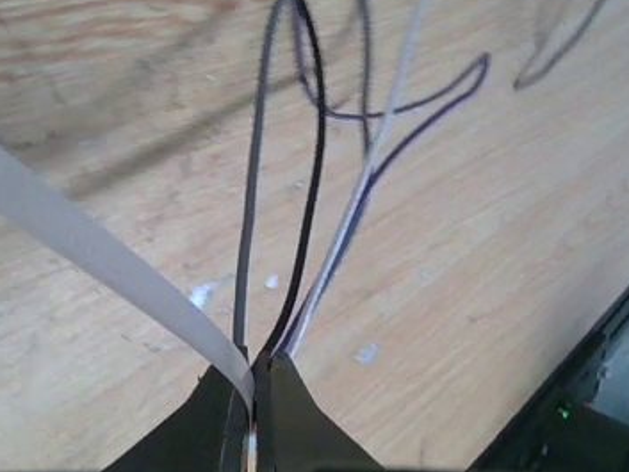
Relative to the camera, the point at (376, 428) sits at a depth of 0.341 m.
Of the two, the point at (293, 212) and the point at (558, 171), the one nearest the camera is the point at (293, 212).
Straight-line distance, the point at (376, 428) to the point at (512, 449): 0.192 m.
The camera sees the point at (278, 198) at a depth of 0.233 m.
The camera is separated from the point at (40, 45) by 0.154 m.
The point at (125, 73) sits 0.174 m from the camera.
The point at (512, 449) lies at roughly 0.491 m from the camera.
